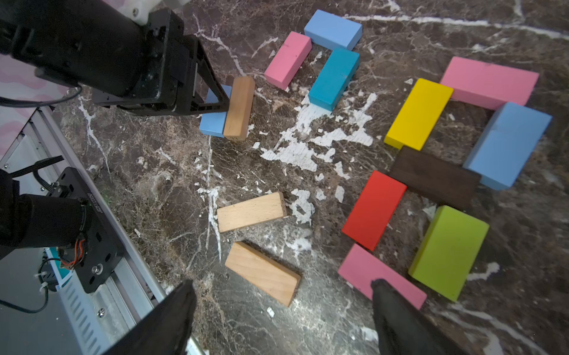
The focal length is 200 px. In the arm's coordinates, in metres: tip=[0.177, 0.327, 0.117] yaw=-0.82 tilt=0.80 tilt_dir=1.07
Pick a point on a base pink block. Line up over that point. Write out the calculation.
Base pink block: at (369, 267)
Spot straight below the gripper: (317, 267)
Error right in the image ≈ 0.046 m
Error up in the image ≈ 0.002 m
Image right, in the arm's axes = (cos(yaw), sin(yaw)) = (cos(-0.82), sin(-0.82)) = (0.682, -0.731)
Image up, in the arm's axes = (-sin(yaw), cos(yaw)) = (0.731, 0.682)
Move = error right × image right + error up × image up = 0.046 × (0.682, -0.731) + 0.002 × (0.731, 0.682) = (0.033, -0.032) m
Goal = tip + move = (0.177, 0.327) + (0.033, -0.032) = (0.210, 0.295) m
Distance to move = √(0.033² + (-0.032)²) = 0.046 m
Lined up before moving (within 0.02 m)? 0.046 ≥ 0.02, so no
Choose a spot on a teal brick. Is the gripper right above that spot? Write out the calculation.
Teal brick: at (334, 78)
Spot straight below the gripper: (317, 267)
Error right in the image ≈ 0.029 m
Error up in the image ≈ 0.178 m
Image right, in the arm's axes = (cos(yaw), sin(yaw)) = (cos(-0.82), sin(-0.82)) = (0.682, -0.731)
Image up, in the arm's axes = (-sin(yaw), cos(yaw)) = (0.731, 0.682)
Move = error right × image right + error up × image up = 0.029 × (0.682, -0.731) + 0.178 × (0.731, 0.682) = (0.150, 0.100) m
Goal = tip + move = (0.177, 0.327) + (0.150, 0.100) = (0.327, 0.427) m
Distance to move = √(0.150² + 0.100²) = 0.180 m
Lined up (within 0.02 m)? 0.180 ≥ 0.02, so no
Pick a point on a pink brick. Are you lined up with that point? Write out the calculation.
Pink brick: at (287, 60)
Spot straight below the gripper: (317, 267)
Error right in the image ≈ -0.021 m
Error up in the image ≈ 0.214 m
Image right, in the arm's axes = (cos(yaw), sin(yaw)) = (cos(-0.82), sin(-0.82)) = (0.682, -0.731)
Image up, in the arm's axes = (-sin(yaw), cos(yaw)) = (0.731, 0.682)
Move = error right × image right + error up × image up = -0.021 × (0.682, -0.731) + 0.214 × (0.731, 0.682) = (0.142, 0.161) m
Goal = tip + move = (0.177, 0.327) + (0.142, 0.161) = (0.319, 0.488) m
Distance to move = √(0.142² + 0.161²) = 0.215 m
Lined up (within 0.02 m)? 0.215 ≥ 0.02, so no
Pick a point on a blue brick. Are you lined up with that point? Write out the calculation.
Blue brick: at (334, 29)
Spot straight below the gripper: (317, 267)
Error right in the image ≈ 0.034 m
Error up in the image ≈ 0.238 m
Image right, in the arm's axes = (cos(yaw), sin(yaw)) = (cos(-0.82), sin(-0.82)) = (0.682, -0.731)
Image up, in the arm's axes = (-sin(yaw), cos(yaw)) = (0.731, 0.682)
Move = error right × image right + error up × image up = 0.034 × (0.682, -0.731) + 0.238 × (0.731, 0.682) = (0.197, 0.137) m
Goal = tip + move = (0.177, 0.327) + (0.197, 0.137) = (0.374, 0.464) m
Distance to move = √(0.197² + 0.137²) = 0.240 m
Lined up (within 0.02 m)? 0.240 ≥ 0.02, so no
